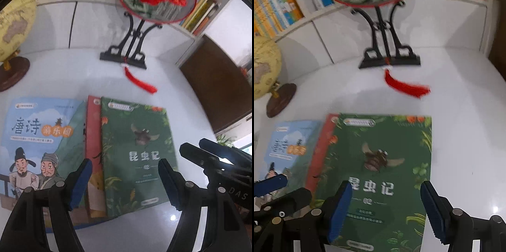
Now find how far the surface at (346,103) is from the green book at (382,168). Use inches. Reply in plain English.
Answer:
6.6 inches or so.
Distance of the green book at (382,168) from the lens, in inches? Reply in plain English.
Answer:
It's roughly 7.7 inches from the lens.
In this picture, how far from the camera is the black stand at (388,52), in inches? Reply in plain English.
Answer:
Depth: 12.4 inches.
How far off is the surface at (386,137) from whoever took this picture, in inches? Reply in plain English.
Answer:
About 8.7 inches.
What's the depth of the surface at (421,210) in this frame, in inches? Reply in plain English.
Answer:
6.1 inches, roughly.
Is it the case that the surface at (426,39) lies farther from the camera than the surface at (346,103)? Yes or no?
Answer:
yes
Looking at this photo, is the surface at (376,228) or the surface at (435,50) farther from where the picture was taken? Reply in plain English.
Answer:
the surface at (435,50)
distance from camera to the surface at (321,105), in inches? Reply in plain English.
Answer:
The camera is 12.4 inches from the surface at (321,105).
